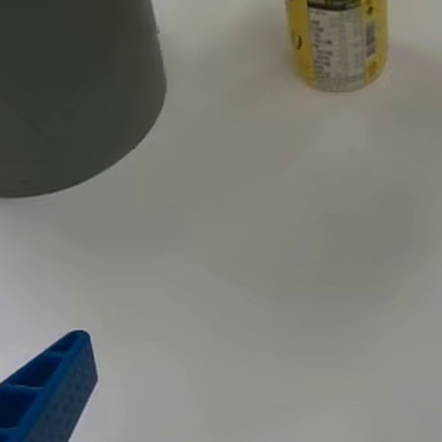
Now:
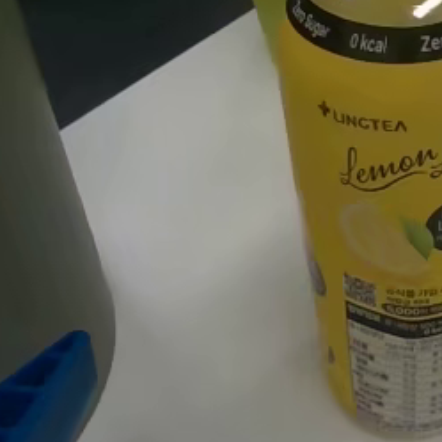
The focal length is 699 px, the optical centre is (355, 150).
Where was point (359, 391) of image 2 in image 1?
[316, 59]
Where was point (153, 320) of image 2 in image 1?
[186, 57]
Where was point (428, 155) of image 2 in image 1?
out of view
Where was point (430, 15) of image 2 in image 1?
out of view
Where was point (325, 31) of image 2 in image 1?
out of view
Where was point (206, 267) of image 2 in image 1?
[211, 27]
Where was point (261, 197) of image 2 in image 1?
out of view
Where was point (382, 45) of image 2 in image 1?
out of view
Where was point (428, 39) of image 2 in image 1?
out of view
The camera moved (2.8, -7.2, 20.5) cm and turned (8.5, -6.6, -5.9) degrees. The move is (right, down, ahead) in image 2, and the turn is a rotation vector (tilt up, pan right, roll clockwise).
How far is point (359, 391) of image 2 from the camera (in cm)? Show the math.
Same point in image 1: (316, 59)
Lens distortion: small
With the camera's turn undone = (316, 59) rotated by (-8.5, 6.6, 5.9) degrees = (401, 164)
Disparity in y = 164 − 391 = -227 px
Pixels from centre = 164 − 150 = 14 px
Depth = (focal length × move down − pixels from centre × move ahead) ÷ disparity = (699 × (-7.2) − 14 × 20.5) ÷ (-227) = (-5032.8 − 287) ÷ (-227) = -5319.8 ÷ (-227) = 23.4 cm
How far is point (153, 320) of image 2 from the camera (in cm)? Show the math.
Same point in image 1: (186, 57)
Lens distortion: small
With the camera's turn undone = (186, 57) rotated by (-8.5, 6.6, 5.9) degrees = (275, 150)
Disparity in y = 150 − 320 = -170 px
Pixels from centre = 150 − 150 = 0 px
Depth = (focal length × move down − pixels from centre × move ahead) ÷ disparity = (699 × (-7.2) − 0 × 20.5) ÷ (-170) = (-5032.8 − 0) ÷ (-170) = -5032.8 ÷ (-170) = 29.6 cm
